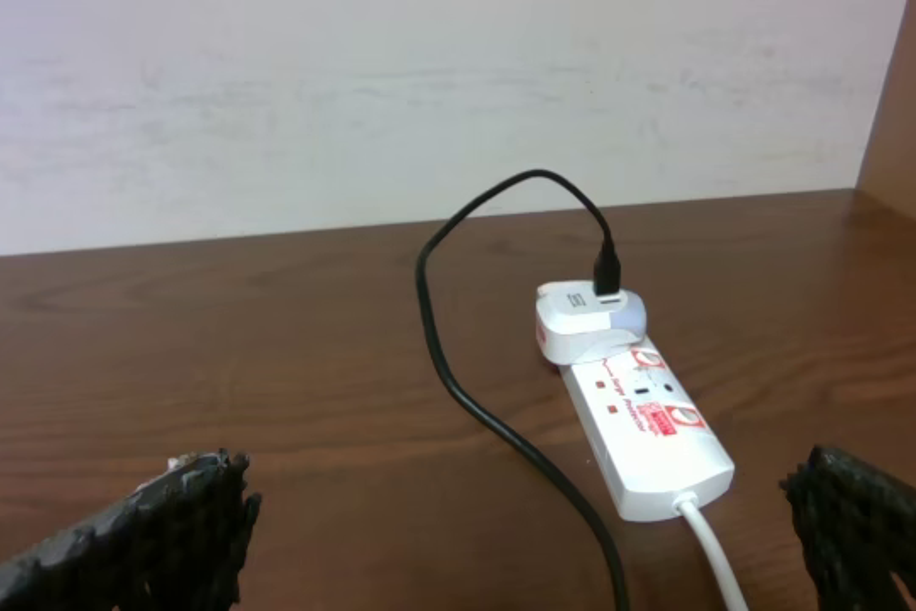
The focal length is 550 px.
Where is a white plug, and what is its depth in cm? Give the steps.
Position in the image: (592, 323)
Endpoints: (536, 322), (645, 322)
Size in pixels = 645 - 536 = 109 px
True size ≈ 6.9 cm
Distance from the camera = focal length · true size / size in pixels = 550 · 6.9 / 109 = 34.8 cm
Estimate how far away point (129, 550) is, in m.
0.069
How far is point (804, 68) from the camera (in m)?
0.595
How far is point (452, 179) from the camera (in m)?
0.596
